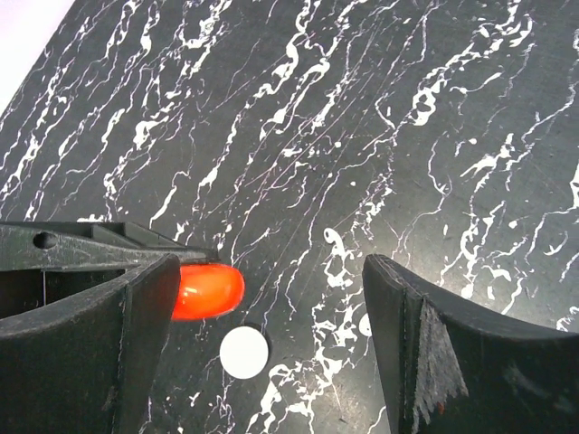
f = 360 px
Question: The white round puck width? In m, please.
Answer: 0.053 m

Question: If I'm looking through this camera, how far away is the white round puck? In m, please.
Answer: 0.355 m

